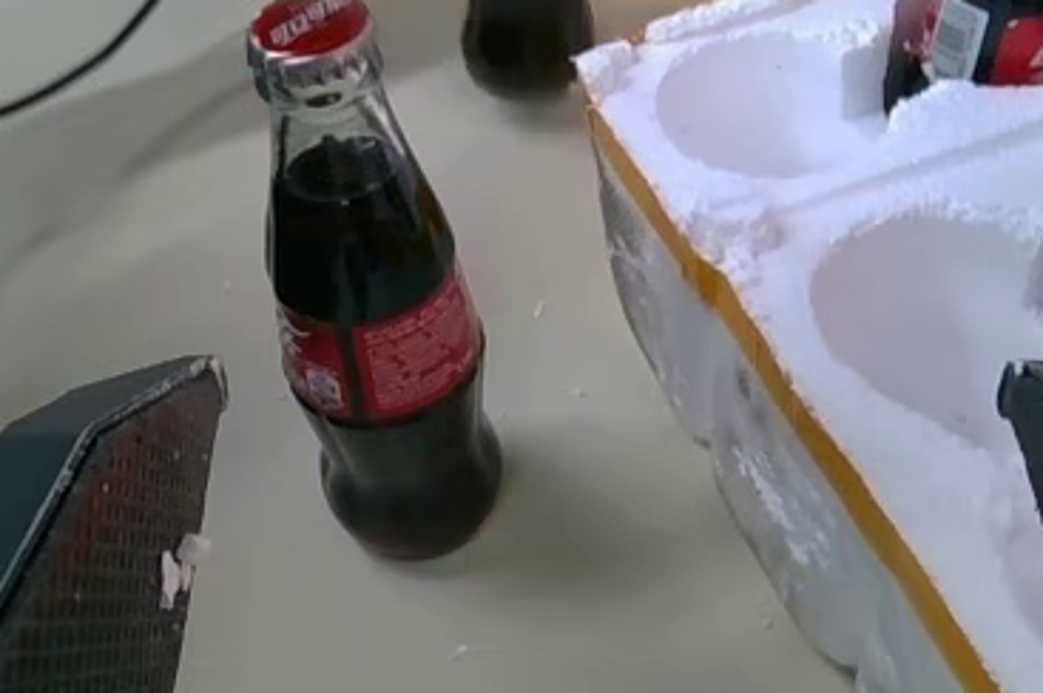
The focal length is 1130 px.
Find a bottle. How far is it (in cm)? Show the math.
Location: (382, 330)
Opposite edges: (275, 303), (452, 248)
Size in the image = √((452 - 275)² + (303 - 248)²) = 185 px
True size ≈ 4.6 cm
Distance from the camera = focal length · true size / size in the image = 1130 · 4.6 / 185 = 28.1 cm
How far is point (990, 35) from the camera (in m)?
0.310
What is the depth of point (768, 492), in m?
0.298
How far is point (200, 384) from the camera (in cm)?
9.3
